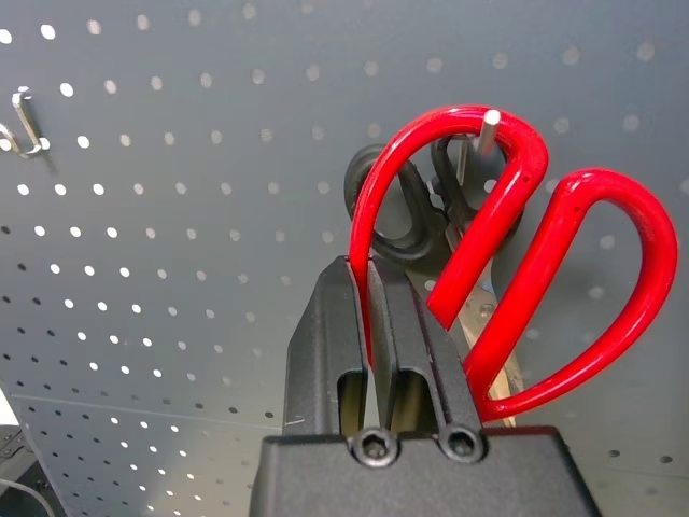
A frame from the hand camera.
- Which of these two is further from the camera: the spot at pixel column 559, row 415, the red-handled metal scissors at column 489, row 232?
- It would be the spot at pixel column 559, row 415.
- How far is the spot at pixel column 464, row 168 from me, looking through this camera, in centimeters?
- Its depth is about 16.0 cm.
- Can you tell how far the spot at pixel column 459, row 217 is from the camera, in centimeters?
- About 15.6 cm from the camera.
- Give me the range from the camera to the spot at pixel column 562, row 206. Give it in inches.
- About 4.4 in.
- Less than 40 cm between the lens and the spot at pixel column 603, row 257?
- yes
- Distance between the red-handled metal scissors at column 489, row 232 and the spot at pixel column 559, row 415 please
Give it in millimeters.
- My estimate is 133 mm.
